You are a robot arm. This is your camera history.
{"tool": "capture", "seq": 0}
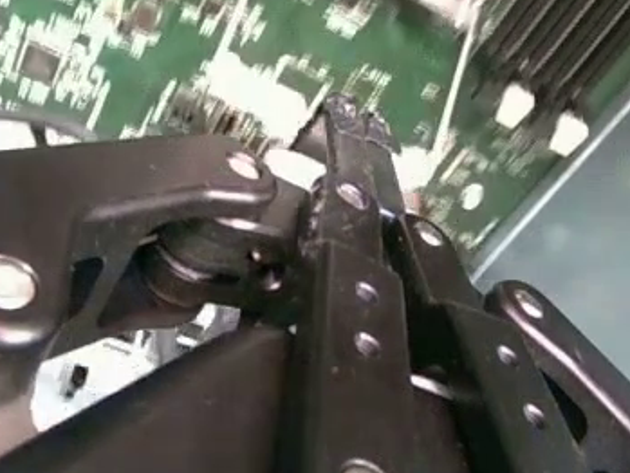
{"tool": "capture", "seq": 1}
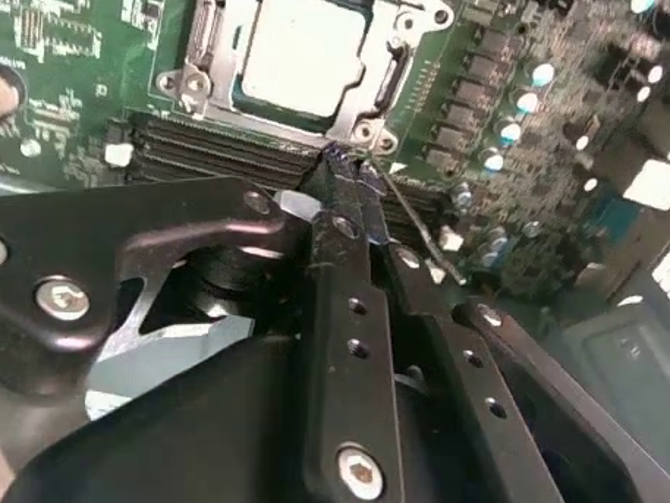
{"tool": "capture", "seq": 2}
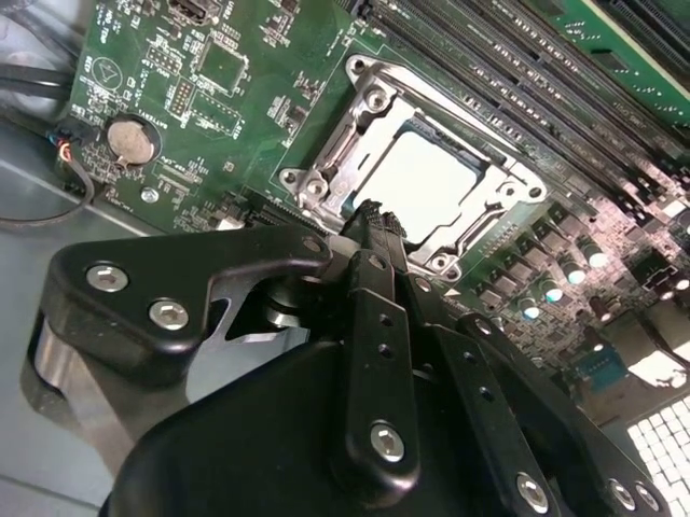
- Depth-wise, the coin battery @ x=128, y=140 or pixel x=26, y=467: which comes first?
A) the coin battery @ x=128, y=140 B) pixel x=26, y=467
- B
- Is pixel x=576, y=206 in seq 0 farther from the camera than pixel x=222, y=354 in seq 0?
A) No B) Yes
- B
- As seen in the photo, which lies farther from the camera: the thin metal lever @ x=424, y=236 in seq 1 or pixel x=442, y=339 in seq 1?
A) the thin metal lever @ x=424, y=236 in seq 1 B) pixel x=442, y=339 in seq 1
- A
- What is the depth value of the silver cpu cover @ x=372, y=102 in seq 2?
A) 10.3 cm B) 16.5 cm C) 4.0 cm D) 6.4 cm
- B
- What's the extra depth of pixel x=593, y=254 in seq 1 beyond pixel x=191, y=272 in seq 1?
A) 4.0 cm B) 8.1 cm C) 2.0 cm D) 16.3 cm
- D
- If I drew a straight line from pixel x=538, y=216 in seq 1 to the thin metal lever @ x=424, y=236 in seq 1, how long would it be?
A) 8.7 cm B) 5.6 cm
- B
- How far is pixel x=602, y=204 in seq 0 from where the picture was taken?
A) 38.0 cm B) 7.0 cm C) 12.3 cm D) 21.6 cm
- D
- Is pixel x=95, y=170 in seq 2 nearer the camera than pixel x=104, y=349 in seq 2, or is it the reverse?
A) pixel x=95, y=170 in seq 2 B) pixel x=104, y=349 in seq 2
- B
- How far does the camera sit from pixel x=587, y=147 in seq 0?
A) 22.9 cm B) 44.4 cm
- A
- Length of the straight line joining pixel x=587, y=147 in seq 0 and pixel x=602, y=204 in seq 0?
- 2.3 cm
